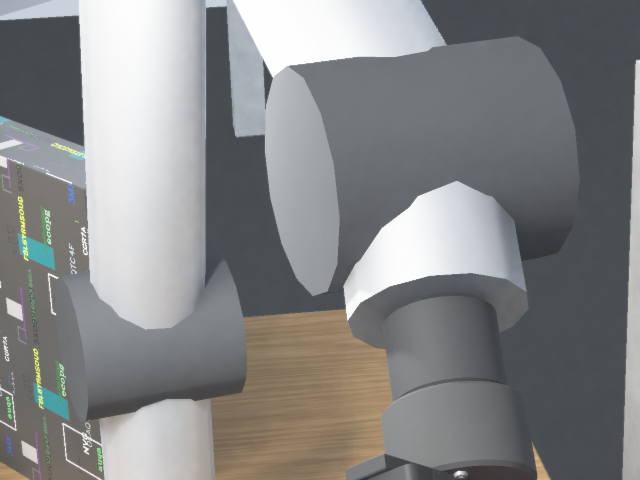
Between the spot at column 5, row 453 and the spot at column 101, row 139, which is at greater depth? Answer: The spot at column 5, row 453.
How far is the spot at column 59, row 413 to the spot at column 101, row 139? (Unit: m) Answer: ~0.33 m.
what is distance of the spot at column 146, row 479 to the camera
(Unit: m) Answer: ~1.15 m.
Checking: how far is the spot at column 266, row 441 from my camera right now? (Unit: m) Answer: ~1.41 m.
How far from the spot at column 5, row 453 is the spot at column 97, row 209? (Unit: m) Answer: ~0.38 m.
